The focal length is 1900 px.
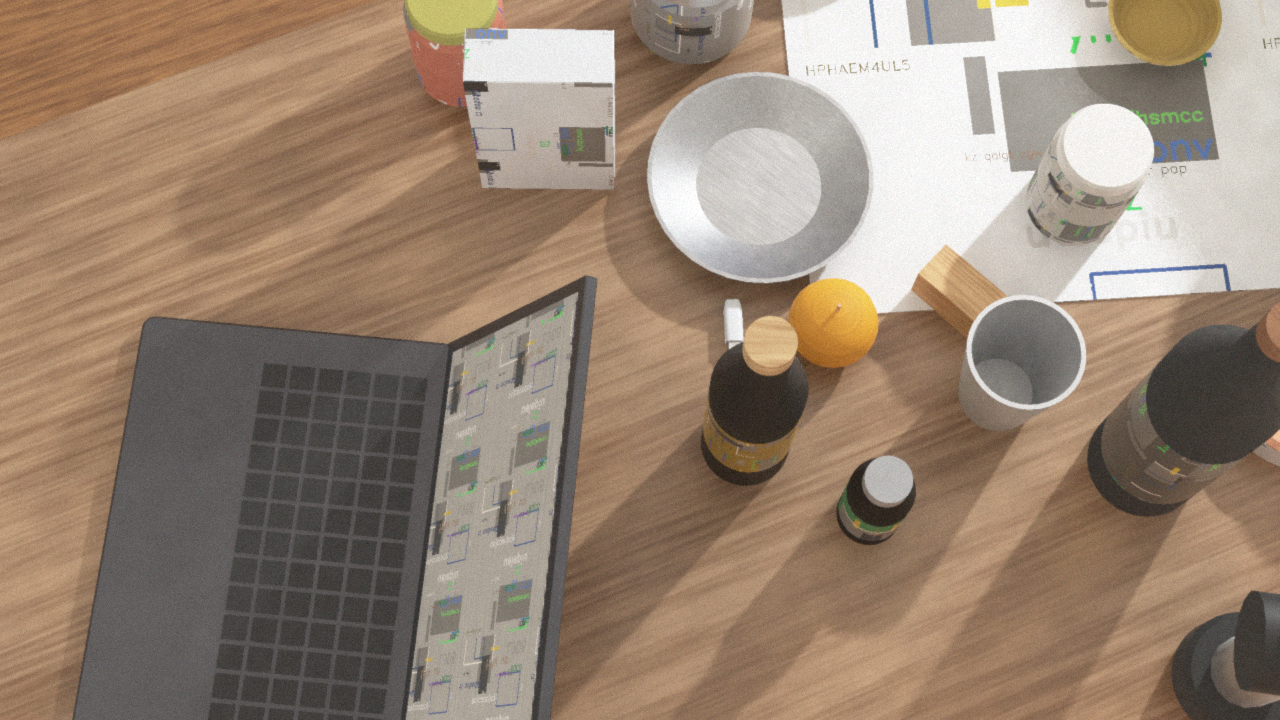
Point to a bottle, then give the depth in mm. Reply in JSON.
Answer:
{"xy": [754, 404], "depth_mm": 1122}

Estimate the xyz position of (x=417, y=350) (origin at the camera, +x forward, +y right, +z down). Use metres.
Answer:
(1.291, -0.151, -0.006)

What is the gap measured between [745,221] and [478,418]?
246mm

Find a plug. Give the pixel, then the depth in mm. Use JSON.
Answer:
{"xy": [733, 322], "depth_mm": 1299}

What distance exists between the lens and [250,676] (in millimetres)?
1226

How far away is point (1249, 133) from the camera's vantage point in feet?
4.440

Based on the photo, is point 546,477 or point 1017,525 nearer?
point 546,477

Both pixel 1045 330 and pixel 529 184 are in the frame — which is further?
pixel 529 184

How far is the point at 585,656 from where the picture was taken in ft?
4.083

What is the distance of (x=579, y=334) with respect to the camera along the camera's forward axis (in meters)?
1.120

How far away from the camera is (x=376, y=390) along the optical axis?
128.1 centimetres

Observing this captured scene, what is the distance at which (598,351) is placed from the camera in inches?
51.35

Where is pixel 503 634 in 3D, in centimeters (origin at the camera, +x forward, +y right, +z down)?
(111.7, -8.0, 16.1)

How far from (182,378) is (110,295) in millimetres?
85

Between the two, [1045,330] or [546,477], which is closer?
[546,477]

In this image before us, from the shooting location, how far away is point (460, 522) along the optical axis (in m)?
1.207

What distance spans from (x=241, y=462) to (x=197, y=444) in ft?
0.106

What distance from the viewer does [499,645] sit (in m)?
1.118

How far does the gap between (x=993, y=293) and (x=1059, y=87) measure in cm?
18.2
